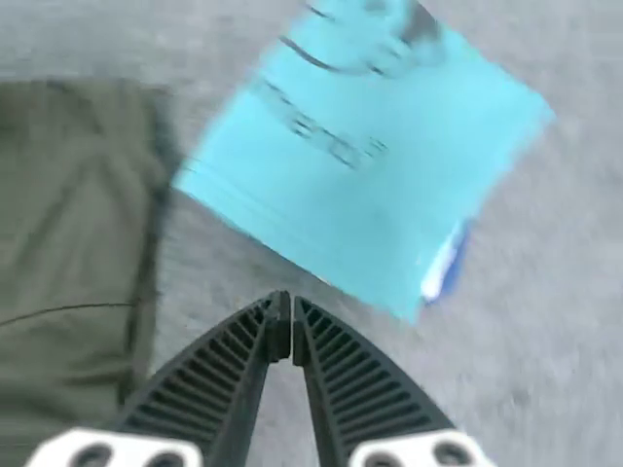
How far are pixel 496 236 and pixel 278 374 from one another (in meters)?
0.18

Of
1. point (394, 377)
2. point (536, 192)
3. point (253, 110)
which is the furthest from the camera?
point (536, 192)

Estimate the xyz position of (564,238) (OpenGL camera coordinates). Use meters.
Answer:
(0.188, -0.004, -0.340)

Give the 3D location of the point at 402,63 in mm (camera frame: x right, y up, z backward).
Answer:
(47, 97, -251)

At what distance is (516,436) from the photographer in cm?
31.6

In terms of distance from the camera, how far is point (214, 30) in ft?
0.91

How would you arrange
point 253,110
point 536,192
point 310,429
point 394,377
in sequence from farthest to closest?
point 536,192 → point 310,429 → point 253,110 → point 394,377

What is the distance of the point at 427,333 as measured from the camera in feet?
0.99

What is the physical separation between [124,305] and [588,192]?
34.7cm

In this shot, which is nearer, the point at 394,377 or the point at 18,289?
the point at 394,377

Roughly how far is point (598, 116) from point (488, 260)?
0.521 feet

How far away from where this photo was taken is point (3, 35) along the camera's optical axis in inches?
9.63

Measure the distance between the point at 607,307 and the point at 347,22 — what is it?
11.55 inches

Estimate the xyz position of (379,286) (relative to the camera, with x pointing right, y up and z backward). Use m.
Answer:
(0.030, -0.027, -0.227)

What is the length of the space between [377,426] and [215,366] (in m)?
0.04

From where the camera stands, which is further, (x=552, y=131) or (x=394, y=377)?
(x=552, y=131)

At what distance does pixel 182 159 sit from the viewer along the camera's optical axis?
0.873ft

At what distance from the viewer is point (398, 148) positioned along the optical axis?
24.4 centimetres

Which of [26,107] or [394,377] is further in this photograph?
[26,107]

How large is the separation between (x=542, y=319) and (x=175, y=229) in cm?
27.0

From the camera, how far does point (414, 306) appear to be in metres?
0.23

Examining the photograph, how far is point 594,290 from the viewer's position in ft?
1.13

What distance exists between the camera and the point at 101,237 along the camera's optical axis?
251mm
